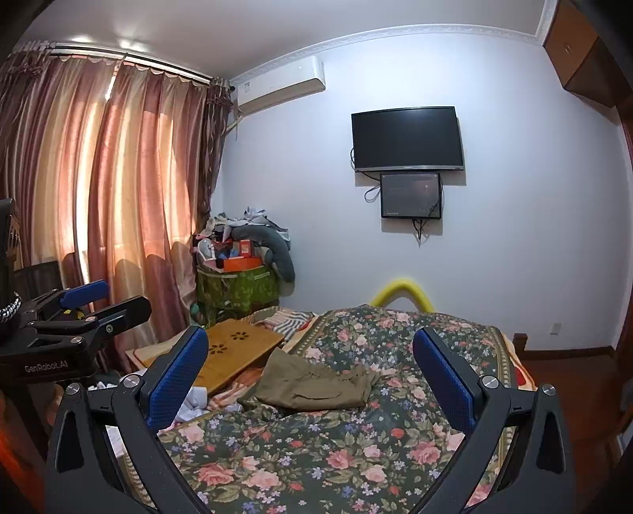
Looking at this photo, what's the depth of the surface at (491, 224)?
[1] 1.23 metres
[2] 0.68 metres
1
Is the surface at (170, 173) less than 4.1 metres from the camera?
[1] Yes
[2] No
1
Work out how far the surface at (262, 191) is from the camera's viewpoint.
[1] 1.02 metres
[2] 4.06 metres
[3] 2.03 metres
3
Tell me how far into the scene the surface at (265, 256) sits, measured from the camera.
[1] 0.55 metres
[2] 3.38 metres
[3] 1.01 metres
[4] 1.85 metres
4
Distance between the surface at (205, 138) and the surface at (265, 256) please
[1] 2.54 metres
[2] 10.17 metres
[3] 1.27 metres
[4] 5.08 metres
3
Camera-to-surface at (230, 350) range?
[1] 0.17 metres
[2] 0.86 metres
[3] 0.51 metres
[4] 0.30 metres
2
